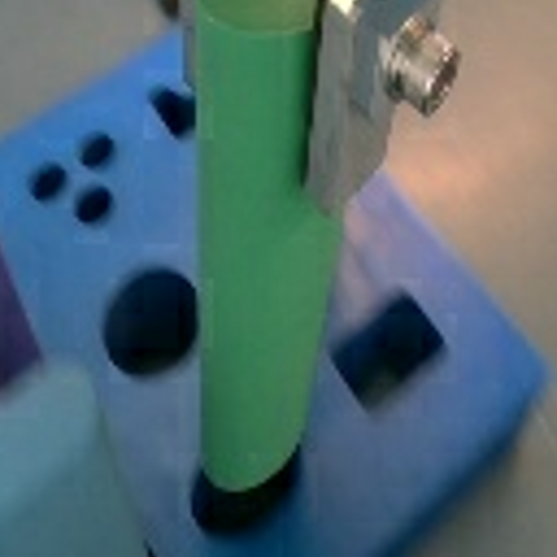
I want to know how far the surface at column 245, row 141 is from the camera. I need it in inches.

5.1

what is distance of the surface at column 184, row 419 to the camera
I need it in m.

0.271

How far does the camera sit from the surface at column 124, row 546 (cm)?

20.1

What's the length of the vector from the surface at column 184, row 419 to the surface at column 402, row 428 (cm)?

8.5

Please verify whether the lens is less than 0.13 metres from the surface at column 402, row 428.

no

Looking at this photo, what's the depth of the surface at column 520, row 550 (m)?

0.300

